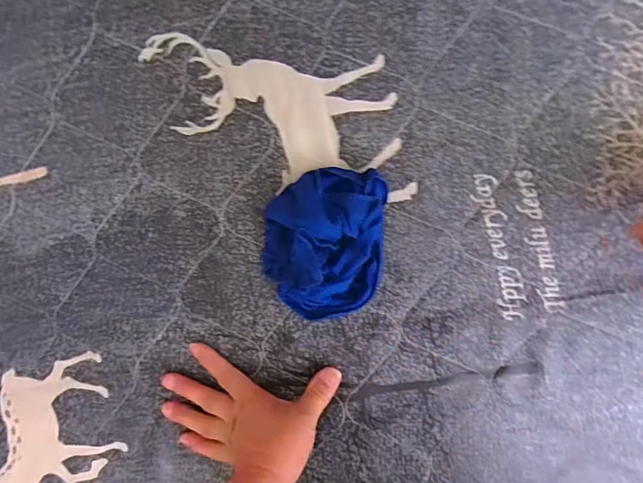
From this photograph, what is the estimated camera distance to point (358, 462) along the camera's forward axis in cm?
47.7

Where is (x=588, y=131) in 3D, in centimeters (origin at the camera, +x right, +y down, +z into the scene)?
(25.4, -10.5, 41.1)

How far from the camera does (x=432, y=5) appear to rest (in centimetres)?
41.4

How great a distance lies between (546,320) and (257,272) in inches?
11.77

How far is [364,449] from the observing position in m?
0.473

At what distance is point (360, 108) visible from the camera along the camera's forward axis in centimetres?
43.4

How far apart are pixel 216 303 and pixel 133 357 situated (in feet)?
0.389

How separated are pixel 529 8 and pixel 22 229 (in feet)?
1.872

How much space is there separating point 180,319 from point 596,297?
431mm

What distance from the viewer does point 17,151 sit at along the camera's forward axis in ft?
1.579

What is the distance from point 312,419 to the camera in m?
0.431

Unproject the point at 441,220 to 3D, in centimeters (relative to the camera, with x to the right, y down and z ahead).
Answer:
(12.0, -2.1, 43.5)

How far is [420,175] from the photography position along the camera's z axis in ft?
1.420

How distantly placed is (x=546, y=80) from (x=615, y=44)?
0.067m

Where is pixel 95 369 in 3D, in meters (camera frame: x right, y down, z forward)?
(-0.258, 0.146, 0.501)

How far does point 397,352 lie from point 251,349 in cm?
15.8

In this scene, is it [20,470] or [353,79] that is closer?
[353,79]

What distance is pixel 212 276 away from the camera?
471 millimetres

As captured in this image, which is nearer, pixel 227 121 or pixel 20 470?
pixel 227 121

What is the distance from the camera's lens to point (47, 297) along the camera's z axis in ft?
1.628

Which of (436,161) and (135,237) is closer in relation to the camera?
(436,161)
